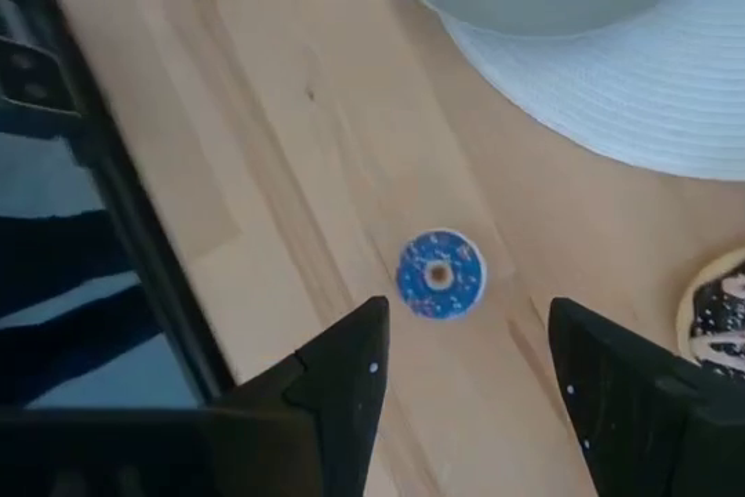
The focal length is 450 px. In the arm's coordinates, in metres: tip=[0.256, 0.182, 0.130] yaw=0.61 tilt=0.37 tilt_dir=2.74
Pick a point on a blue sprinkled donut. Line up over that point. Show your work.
Blue sprinkled donut: at (442, 267)
Spot straight below the gripper: (506, 273)
Error right in the image ~ -0.032 m
Error up in the image ~ 0.004 m
Image right, in the arm's axes = (cos(yaw), sin(yaw)) = (cos(0.61), sin(0.61)) = (0.820, 0.573)
Image up, in the arm's axes = (-sin(yaw), cos(yaw)) = (-0.573, 0.820)
Move = error right * image right + error up * image up = -0.032 * (0.820, 0.573) + 0.004 * (-0.573, 0.820) = (-0.029, -0.015) m
Goal = tip + move = (0.256, 0.182) + (-0.029, -0.015) = (0.227, 0.167) m
Length of the move = sqrt((-0.029)**2 + (-0.015)**2) = 0.033 m
Already lined up (within 0.02 m)? 0.033 >= 0.02, so no
